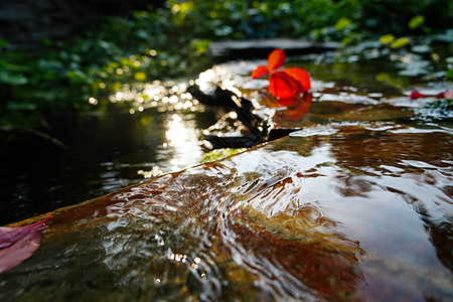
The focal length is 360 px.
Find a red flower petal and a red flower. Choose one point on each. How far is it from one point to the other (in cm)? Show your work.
Red flower petal: at (299, 78), depth ~ 38.5 cm
Red flower: at (283, 77), depth ~ 38.8 cm
Offset across the image ~ 1.7 cm
Depth offset = 38.8 - 38.5 = 0.3 cm
Distance = sqrt(offset across the image**2 + depth offset**2) = sqrt(1.7**2 + 0.3**2) = 1.7 cm
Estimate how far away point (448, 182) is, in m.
0.202
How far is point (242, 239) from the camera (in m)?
0.182
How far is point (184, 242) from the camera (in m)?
0.182
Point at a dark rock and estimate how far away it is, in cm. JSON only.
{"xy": [266, 47], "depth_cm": 99.7}
